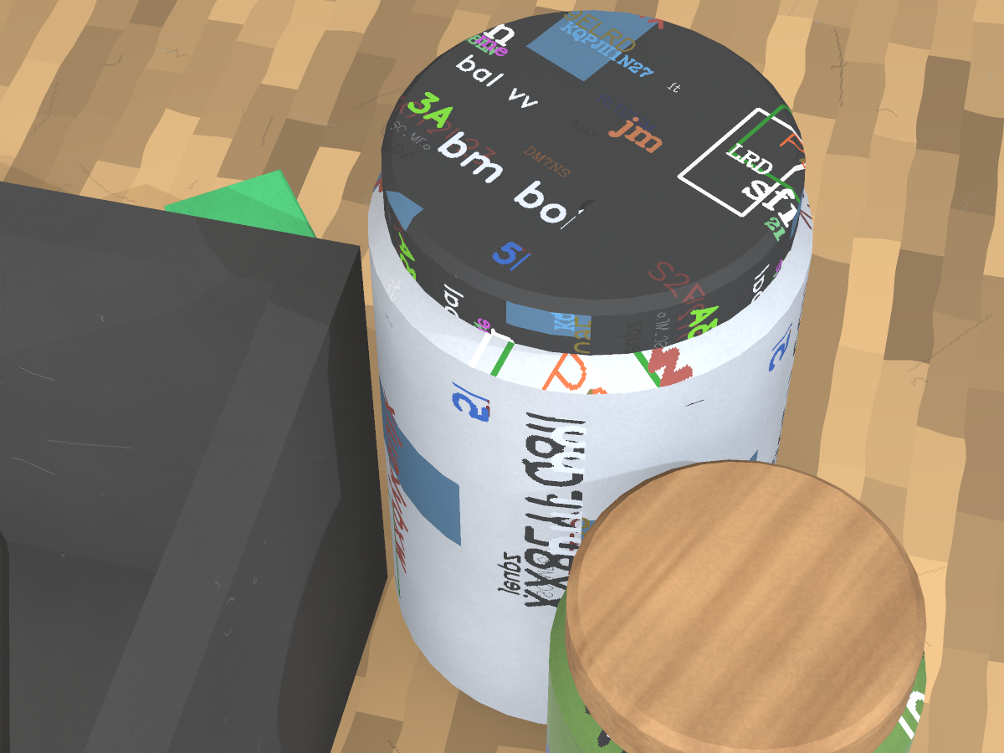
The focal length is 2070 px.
Question: Check whether pixel (328,726) lies at a greater depth than pixel (663,471).
Answer: Yes

Question: Roughly how far is pixel (681,540) from the jar @ (570,309) in the actual scene?
Answer: 4.9 centimeters

Question: The jar @ (570,309) is how far from the camera?
Answer: 36.3 centimeters

Question: Depth to pixel (317,283), please.
Answer: 40.4 centimeters

Question: What is the true 3D distance from pixel (317,283) to pixel (129,307)?
Answer: 4.4 centimeters

Question: Q: distance between pixel (707,494) and pixel (663,471)?
Answer: 1.6 centimeters

Question: How far does the camera sit from pixel (373,227)?
Answer: 39.9 centimeters

Question: In three-dimensional space, how far apart are pixel (328,726) and pixel (373,227)?
Answer: 12.8 centimeters

